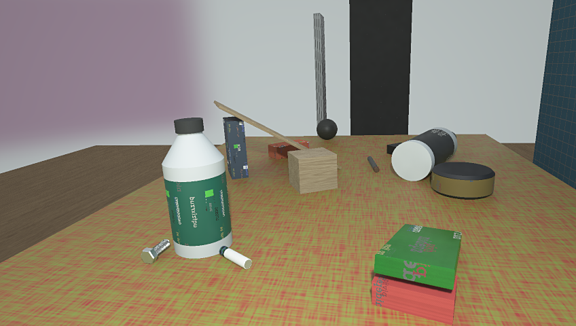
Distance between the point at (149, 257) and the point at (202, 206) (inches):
3.1 inches
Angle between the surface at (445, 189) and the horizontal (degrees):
90°
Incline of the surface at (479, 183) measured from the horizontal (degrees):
90°
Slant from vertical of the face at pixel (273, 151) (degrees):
0°
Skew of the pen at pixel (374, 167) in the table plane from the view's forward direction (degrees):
5°
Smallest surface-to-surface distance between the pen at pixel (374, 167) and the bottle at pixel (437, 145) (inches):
1.5 inches
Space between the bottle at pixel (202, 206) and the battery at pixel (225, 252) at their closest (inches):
0.2 inches
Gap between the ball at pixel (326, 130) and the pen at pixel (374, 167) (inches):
8.2 inches
